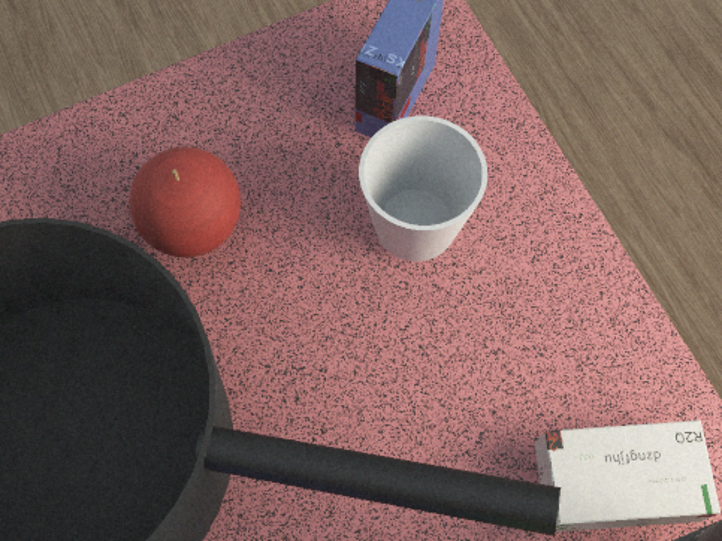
How much farther off is point [361, 117] than the box near [628, 475]?
a) 19.3 cm
b) 9.6 cm
Answer: b
Give me the depth of the cup near [420, 184].
a) 202.7 cm
b) 353.8 cm
c) 116.1 cm
d) 66.5 cm
Answer: d
What's the 3D distance the cup near [420, 184] to the box near [628, 475]?
a) 22.0 cm
b) 4.8 cm
c) 10.3 cm
Answer: a
